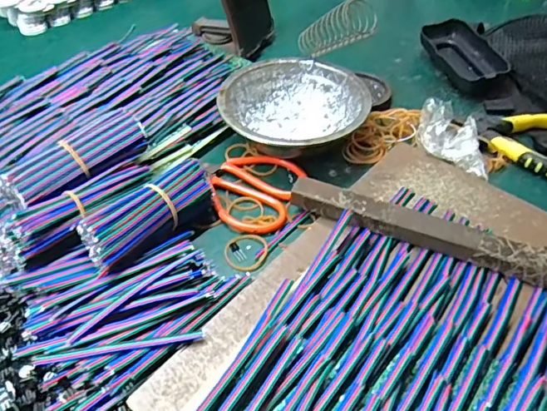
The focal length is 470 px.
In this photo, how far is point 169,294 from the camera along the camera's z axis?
30.2 cm

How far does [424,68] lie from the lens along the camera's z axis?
0.523 metres

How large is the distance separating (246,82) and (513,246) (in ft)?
0.869

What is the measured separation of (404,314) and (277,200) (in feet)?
0.439

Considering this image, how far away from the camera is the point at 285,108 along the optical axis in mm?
456

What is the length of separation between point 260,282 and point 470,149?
0.718ft

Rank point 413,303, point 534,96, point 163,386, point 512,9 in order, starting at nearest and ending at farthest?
point 163,386 → point 413,303 → point 534,96 → point 512,9

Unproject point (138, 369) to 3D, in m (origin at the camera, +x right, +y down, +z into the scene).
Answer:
(-0.078, 0.095, 0.273)

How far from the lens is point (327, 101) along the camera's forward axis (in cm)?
45.3

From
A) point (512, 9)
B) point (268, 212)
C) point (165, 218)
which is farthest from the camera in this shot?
point (512, 9)

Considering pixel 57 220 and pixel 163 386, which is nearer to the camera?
pixel 163 386

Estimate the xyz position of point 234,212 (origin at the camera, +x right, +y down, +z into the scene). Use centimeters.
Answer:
(-3.2, 0.6, 37.6)

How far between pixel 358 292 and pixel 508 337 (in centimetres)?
9.4

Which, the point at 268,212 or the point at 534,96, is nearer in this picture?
the point at 268,212

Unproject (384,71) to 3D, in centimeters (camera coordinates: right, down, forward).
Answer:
(12.2, -14.7, 51.9)

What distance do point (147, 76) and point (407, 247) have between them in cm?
29.0

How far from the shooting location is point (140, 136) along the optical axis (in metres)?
0.365

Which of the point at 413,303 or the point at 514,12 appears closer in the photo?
the point at 413,303

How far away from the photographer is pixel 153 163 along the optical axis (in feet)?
1.287

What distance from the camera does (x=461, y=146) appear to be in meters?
0.407

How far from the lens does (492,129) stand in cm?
42.9

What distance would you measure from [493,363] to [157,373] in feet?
0.652

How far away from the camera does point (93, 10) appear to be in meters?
0.604
